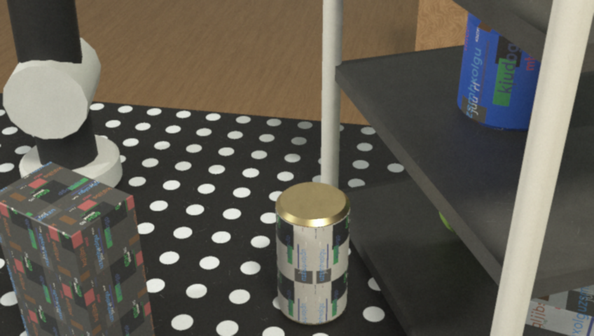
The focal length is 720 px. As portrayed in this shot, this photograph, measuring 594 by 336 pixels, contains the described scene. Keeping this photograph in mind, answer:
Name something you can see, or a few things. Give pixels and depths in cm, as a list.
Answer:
- can (312,252): 62.8 cm

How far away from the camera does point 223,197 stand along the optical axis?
85.8 cm

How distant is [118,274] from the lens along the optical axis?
57.6cm

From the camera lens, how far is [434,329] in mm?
651

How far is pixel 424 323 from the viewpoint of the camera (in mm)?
658

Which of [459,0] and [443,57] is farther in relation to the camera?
[443,57]

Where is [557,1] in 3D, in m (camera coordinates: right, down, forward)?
(0.129, -0.082, 0.357)

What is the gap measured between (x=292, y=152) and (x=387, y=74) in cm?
25.0

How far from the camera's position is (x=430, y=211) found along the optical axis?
0.80 metres

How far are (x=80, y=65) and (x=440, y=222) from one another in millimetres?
431

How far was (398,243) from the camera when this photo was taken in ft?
2.48

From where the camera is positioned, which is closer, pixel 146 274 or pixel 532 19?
pixel 532 19

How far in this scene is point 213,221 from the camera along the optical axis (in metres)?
0.82

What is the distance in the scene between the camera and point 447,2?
89.22 inches

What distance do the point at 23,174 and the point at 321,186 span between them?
38.9cm

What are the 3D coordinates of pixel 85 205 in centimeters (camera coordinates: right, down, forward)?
(-16.0, 2.8, 55.1)

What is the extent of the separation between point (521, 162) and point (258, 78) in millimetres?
2119

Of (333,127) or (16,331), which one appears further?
(333,127)
